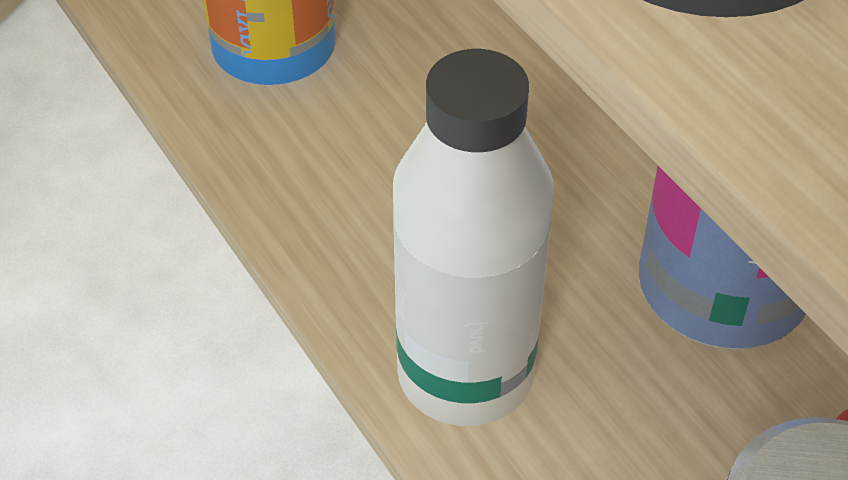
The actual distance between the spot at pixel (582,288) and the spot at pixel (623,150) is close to 8 cm.
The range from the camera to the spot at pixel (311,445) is 52 cm.
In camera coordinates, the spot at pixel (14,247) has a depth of 58 cm.
